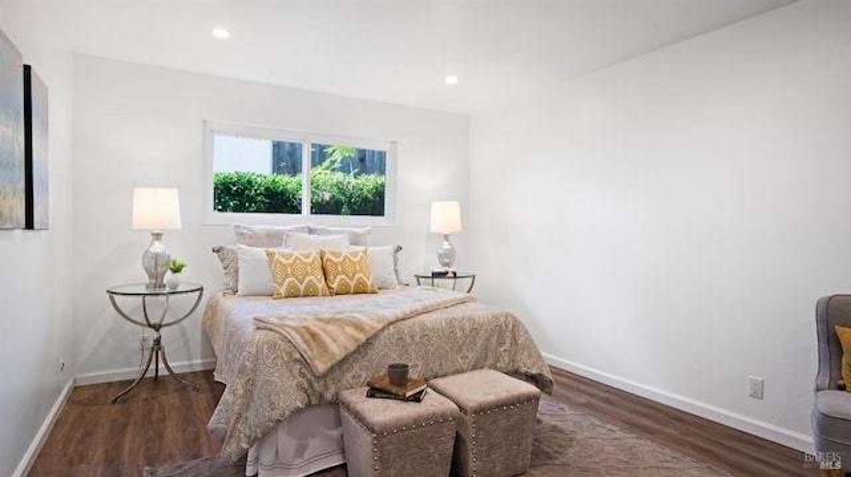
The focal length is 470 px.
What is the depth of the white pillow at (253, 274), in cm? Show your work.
Edge pixels: (254, 247), (254, 296)
Actual span: about 35.2 cm
Span in pixels = 296 - 247 = 49 px
Depth = focal length * actual span / span in pixels = 470 * 35.2 / 49 = 337.6 cm
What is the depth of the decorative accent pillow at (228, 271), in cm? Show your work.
Edge pixels: (222, 245), (234, 294)
Actual span: about 38.8 cm
Span in pixels = sqrt((234 - 222)^2 + (294 - 245)^2) = 50 px
Depth = focal length * actual span / span in pixels = 470 * 38.8 / 50 = 364.7 cm
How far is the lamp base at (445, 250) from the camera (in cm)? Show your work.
Edge pixels: (448, 234), (444, 271)
Actual span: about 36.2 cm
Span in pixels = sqrt((448 - 444)^2 + (271 - 234)^2) = 37 px
Depth = focal length * actual span / span in pixels = 470 * 36.2 / 37 = 459.8 cm
